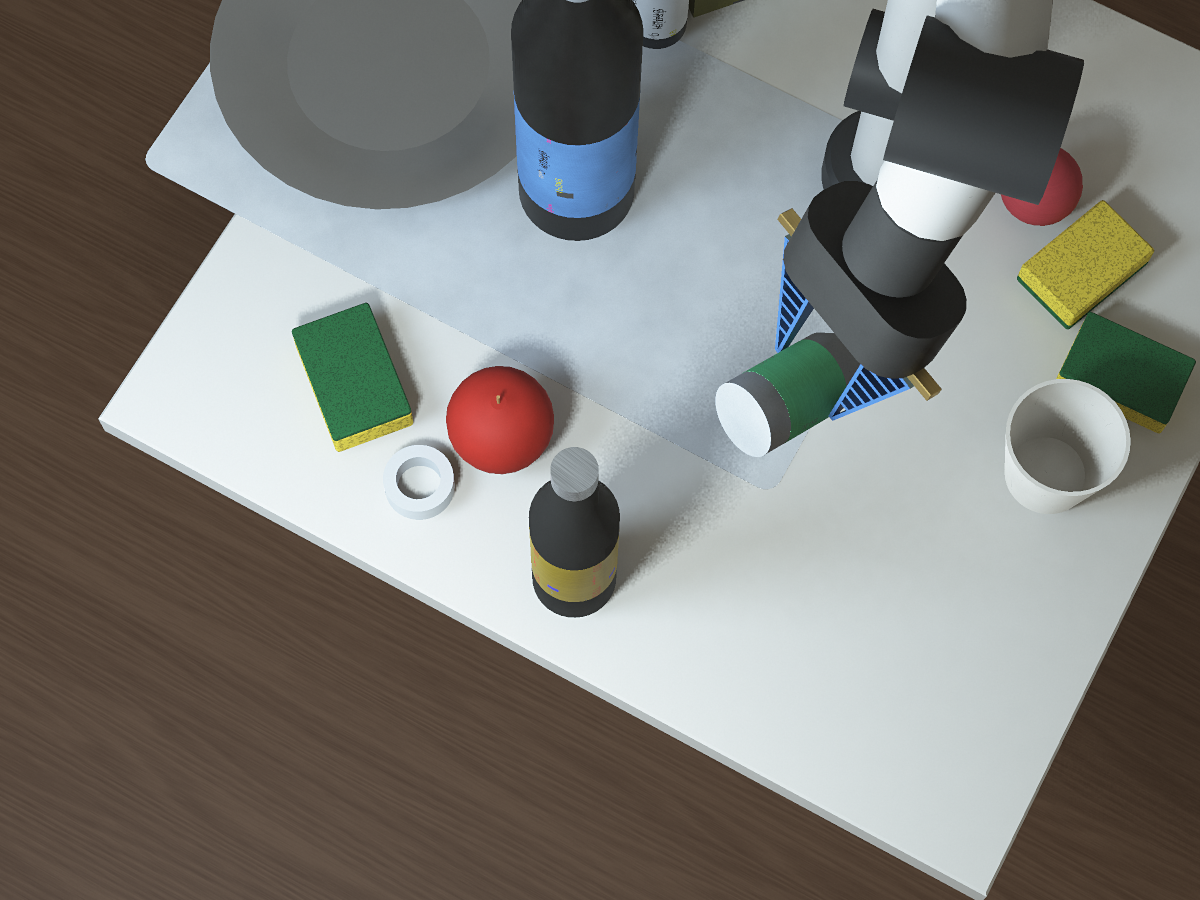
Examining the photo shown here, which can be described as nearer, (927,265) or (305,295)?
(927,265)

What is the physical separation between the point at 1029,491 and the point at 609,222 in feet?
1.212

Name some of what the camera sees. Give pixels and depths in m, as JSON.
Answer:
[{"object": "cup", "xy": [1063, 445], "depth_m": 1.691}]

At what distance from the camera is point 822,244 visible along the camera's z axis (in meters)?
1.187

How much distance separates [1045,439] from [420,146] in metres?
0.517

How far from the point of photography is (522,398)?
163.0 centimetres

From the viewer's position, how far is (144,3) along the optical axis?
8.703ft

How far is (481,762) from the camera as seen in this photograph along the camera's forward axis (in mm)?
2359

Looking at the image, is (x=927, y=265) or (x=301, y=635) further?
(x=301, y=635)

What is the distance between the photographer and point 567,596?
159.8cm

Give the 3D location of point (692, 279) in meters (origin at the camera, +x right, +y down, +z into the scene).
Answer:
(0.069, -0.127, 1.736)

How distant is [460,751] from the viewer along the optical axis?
93.03 inches

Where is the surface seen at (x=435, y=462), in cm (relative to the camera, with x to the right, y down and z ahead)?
(-11.8, 0.9, 166.6)

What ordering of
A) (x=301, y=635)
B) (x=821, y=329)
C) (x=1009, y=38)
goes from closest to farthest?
(x=1009, y=38) < (x=821, y=329) < (x=301, y=635)

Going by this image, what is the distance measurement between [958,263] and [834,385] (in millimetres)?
492

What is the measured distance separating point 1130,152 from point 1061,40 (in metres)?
0.107

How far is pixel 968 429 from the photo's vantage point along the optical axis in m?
1.699

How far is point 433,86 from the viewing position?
178.4cm
